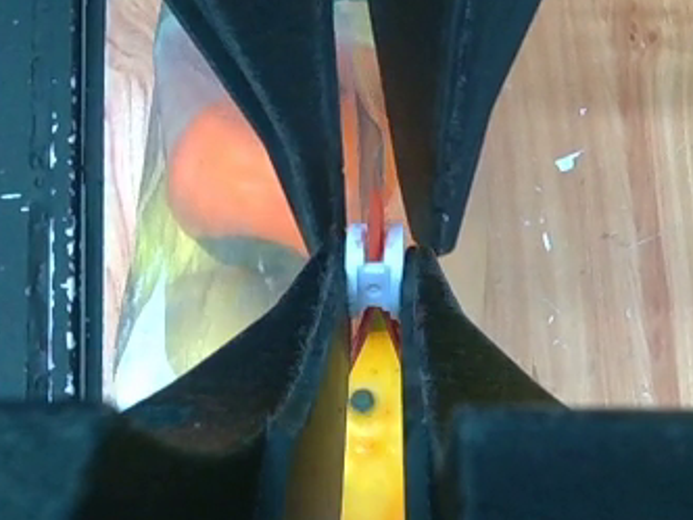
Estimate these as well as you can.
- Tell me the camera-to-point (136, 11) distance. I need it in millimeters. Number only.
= 392
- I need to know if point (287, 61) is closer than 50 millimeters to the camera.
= No
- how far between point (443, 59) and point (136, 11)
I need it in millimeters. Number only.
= 306
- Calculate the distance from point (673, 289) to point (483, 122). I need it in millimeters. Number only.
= 301
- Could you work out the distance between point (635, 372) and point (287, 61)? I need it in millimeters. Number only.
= 331
